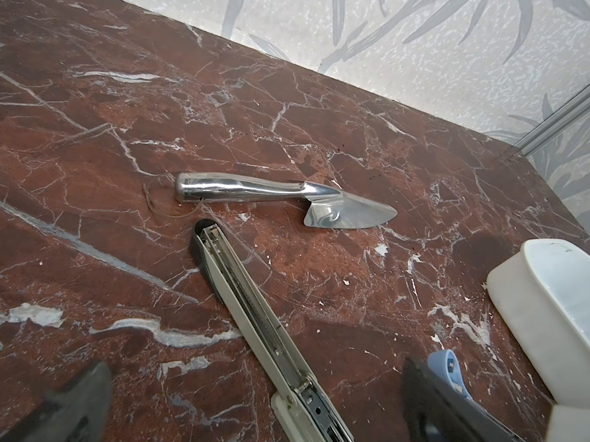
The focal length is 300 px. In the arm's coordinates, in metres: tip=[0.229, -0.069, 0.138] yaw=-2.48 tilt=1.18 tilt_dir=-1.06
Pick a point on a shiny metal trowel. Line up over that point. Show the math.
Shiny metal trowel: pixel (271, 197)
Going straight down, the gripper lands at: (177, 425)
Offset right in the image ≈ 0.066 m
Offset up in the image ≈ 0.183 m
Image right, in the arm's axes = (cos(yaw), sin(yaw)) = (cos(-2.48), sin(-2.48)) = (-0.789, -0.614)
Image up, in the arm's axes = (-sin(yaw), cos(yaw)) = (0.614, -0.789)
Move = offset right * image right + offset up * image up = 0.066 * (-0.789, -0.614) + 0.183 * (0.614, -0.789) = (0.060, -0.185) m
New position = tip + move = (0.229, -0.069) + (0.060, -0.185) = (0.289, -0.254) m
Distance to move = sqrt(0.060^2 + (-0.185)^2) = 0.194 m
Already lined up (within 0.02 m)? 0.194 >= 0.02, so no
